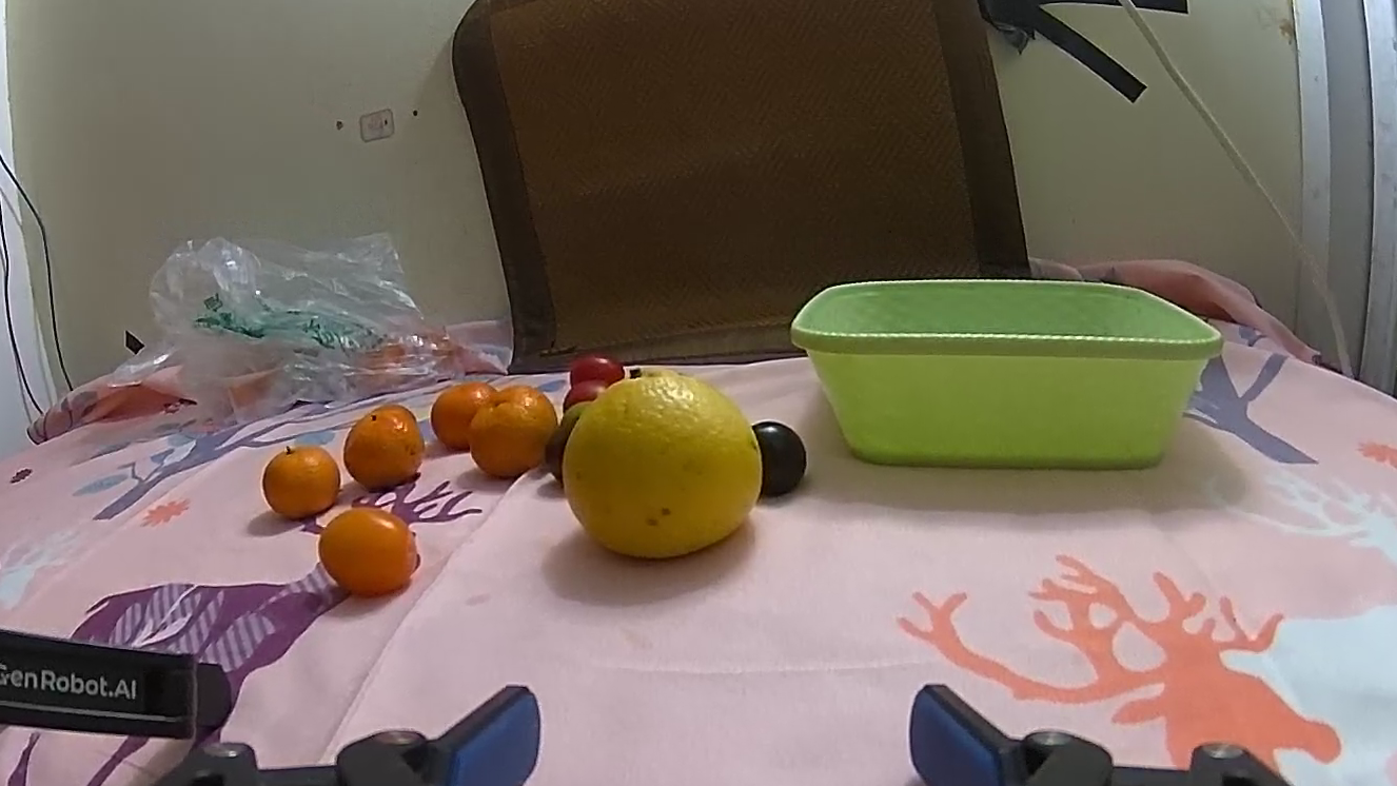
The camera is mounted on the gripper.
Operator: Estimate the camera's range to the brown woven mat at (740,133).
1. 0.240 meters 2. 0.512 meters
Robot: 2.
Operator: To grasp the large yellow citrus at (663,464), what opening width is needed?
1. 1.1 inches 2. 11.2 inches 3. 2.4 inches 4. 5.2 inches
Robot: 3.
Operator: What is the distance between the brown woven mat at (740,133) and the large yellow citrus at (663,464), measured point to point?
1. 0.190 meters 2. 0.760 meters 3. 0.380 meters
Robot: 3.
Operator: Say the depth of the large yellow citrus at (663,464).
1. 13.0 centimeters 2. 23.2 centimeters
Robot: 2.
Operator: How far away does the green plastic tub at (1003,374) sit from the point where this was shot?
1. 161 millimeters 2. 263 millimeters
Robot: 2.
